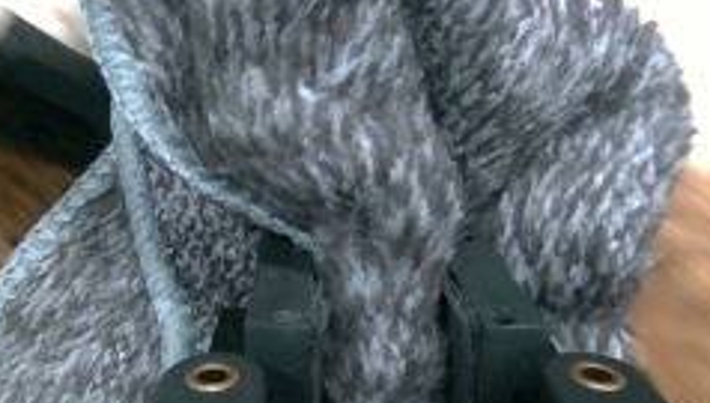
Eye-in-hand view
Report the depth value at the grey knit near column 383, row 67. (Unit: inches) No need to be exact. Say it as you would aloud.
Four inches.

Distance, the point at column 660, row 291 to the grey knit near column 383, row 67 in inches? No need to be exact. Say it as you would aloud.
Seven inches.

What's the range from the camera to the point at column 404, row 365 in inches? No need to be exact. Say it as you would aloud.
Three inches.

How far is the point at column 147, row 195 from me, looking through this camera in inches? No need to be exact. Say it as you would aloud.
Four inches.

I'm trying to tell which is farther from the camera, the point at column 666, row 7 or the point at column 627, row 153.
The point at column 666, row 7.

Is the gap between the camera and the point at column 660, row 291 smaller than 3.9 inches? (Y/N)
N.

